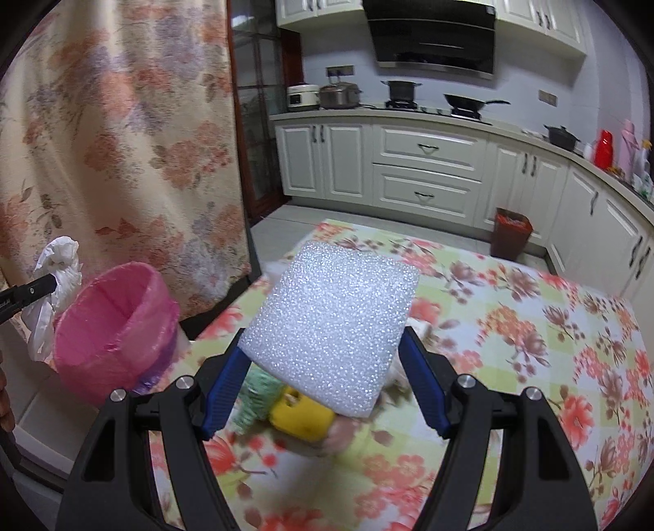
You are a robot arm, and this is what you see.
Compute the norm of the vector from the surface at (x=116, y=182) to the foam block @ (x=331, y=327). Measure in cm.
46.8 cm.
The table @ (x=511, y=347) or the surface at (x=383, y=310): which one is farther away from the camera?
The table @ (x=511, y=347).
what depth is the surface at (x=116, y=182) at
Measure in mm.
314 mm.
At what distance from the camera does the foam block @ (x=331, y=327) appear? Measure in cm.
9.8 cm.
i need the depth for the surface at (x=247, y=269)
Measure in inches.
29.4 in.
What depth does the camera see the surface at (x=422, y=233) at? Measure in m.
1.635 m.
